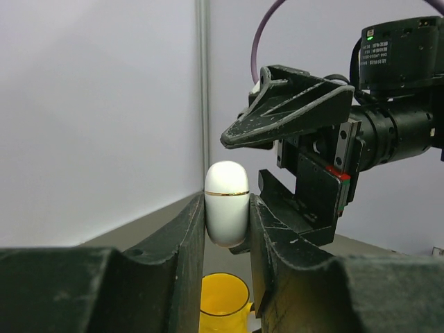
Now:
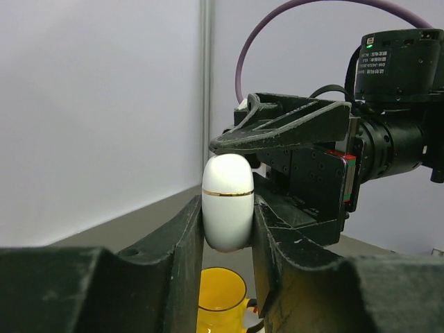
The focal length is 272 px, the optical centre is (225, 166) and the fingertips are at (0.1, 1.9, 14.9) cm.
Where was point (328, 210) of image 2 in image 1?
[324, 215]
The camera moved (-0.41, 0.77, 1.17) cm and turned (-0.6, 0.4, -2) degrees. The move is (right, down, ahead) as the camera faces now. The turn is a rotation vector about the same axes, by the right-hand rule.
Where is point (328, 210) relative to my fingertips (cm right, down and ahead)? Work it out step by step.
Same point in image 1: (324, 215)
Lens distortion: small
With the camera's turn undone = (324, 215) rotated by (0.6, -0.4, 2) degrees = (320, 215)
Shift in x = 320 − 328 = -8 px, too small to triangulate
Depth ≈ 17.8 cm
Right of the camera = (x − centre x) × depth ÷ focal length = (328 − 225) × 17.8 ÷ 272 = 6.7 cm
Down from the camera = (y − centre y) × depth ÷ focal length = (210 − 166) × 17.8 ÷ 272 = 2.9 cm
From the fingertips = (right, down, depth) − fingertips = (6.7, 2.9, 17.8) − (0.1, 1.9, 14.9) = (6.6, 1.0, 2.9) cm
Is that point where the fingertips would close? no
